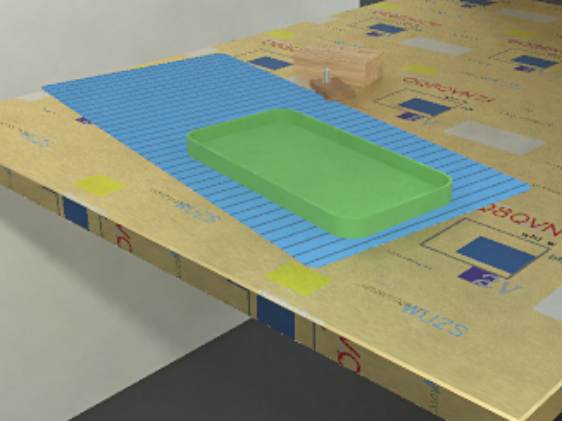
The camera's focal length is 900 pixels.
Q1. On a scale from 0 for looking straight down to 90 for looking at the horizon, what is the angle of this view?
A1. about 64°

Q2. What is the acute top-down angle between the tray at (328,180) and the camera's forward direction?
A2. about 38°

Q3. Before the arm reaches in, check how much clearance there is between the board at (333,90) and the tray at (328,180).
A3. about 96 mm

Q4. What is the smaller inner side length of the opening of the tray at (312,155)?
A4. about 139 mm

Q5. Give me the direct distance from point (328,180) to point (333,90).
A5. about 267 mm

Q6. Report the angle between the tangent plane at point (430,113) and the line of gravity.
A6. about 90°

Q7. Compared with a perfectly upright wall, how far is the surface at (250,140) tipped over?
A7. about 90°

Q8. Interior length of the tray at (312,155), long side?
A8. about 268 mm

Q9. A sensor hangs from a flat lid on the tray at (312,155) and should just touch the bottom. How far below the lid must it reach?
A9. about 16 mm

